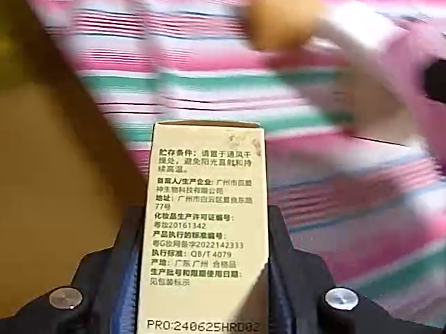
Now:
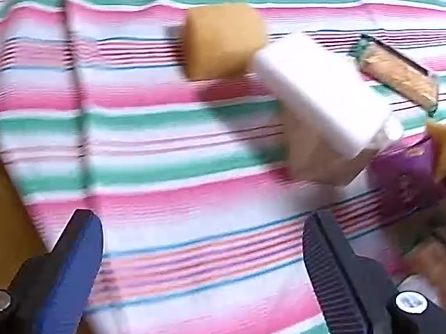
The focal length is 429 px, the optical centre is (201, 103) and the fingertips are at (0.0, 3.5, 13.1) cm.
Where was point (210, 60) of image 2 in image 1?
[274, 33]
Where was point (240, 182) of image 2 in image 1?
[310, 139]
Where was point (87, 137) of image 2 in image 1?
[162, 96]
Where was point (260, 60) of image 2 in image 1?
[326, 23]
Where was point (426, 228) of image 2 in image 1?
out of view
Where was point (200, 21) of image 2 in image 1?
out of view
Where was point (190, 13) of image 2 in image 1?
out of view
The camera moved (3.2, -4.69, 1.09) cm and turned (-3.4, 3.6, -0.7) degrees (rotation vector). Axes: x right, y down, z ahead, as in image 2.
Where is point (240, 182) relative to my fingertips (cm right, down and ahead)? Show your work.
Match in image 1: (310, 139)
Lens distortion: small
Corrected for the turn = (310, 139) rotated by (3.4, -3.6, 0.7) degrees = (281, 114)
Disparity in y = 114 - 182 = -68 px
Pixels from centre = 114 - 103 = 11 px
Depth = (focal length * move down - pixels from centre * move ahead) / disparity = (429 * (-4.69) - 11 * 1.09) / (-68) = (-2012.01 - 11.99) / (-68) = -2024 / (-68) = 29.8 cm
Right of the camera = (x - centre x) * depth / focal length = (240 - 201) * 29.8 / 429 = 2.7 cm
Down from the camera = (y - centre y) * depth / focal length = (182 - 103) * 29.8 / 429 = 5.5 cm
Offset = (right, down, depth) - fingertips = (2.7, 5.5, 29.8) - (0.0, 3.5, 13.1) = (2.7, 2.0, 16.7) cm
If I closed now, would that point be between the fingertips? no
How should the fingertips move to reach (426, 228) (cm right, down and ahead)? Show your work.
Match in image 1: out of view, so can't triangulate
Estimated depth ~ 29.7 cm
Right of the camera ~ 17.8 cm
Down from the camera ~ 9.9 cm
Offset = (right, down, depth) - fingertips = (17.8, 9.9, 29.7) - (0.0, 3.5, 13.1) = (17.8, 6.4, 16.6) cm
If I closed now, would that point be between the fingertips? no
